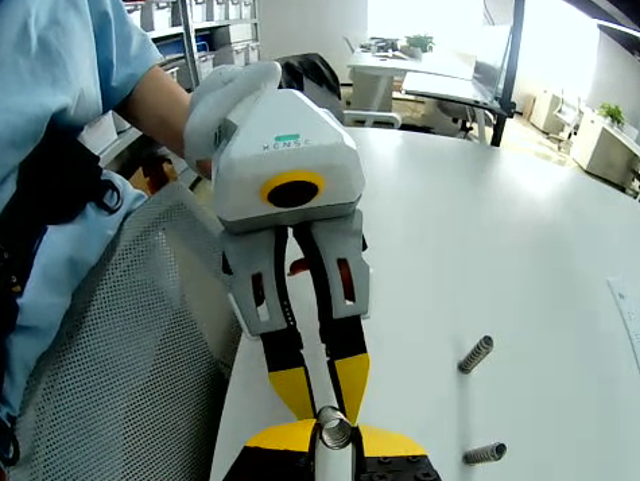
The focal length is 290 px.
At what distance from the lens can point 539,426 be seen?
179mm

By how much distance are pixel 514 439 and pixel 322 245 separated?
26.1 cm

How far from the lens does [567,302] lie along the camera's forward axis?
285mm

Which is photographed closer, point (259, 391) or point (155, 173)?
point (259, 391)

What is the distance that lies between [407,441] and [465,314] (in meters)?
0.250

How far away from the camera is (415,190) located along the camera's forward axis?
1.537 ft

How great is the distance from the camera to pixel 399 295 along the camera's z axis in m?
0.313

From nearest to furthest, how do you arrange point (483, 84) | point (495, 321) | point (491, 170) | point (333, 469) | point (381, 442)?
1. point (381, 442)
2. point (333, 469)
3. point (495, 321)
4. point (491, 170)
5. point (483, 84)

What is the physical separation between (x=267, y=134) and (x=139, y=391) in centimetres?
24.6

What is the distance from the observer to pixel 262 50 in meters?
3.540

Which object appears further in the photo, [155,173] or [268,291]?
[155,173]

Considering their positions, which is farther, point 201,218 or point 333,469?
point 201,218

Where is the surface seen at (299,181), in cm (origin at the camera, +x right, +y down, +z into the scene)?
(-0.8, -2.4, 11.2)

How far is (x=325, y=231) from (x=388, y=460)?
4.75 inches

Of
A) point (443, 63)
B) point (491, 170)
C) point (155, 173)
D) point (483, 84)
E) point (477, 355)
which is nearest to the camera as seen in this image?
point (477, 355)

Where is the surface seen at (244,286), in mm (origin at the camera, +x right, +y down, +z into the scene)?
(-42, 25, 155)

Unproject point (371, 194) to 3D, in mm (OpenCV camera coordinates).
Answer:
(83, -76, 460)

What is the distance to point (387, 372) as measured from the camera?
0.247 m

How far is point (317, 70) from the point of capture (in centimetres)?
120.0

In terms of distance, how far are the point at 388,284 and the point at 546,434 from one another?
257mm

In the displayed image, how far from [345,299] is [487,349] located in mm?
149

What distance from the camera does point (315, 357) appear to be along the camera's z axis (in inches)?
10.38

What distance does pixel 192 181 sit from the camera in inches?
75.35
